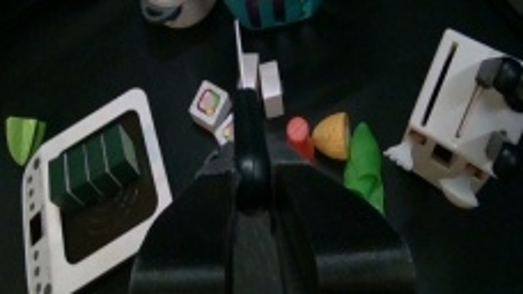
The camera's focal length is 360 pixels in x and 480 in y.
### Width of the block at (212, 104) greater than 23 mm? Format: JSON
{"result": true}

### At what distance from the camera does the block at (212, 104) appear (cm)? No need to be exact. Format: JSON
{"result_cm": 42}

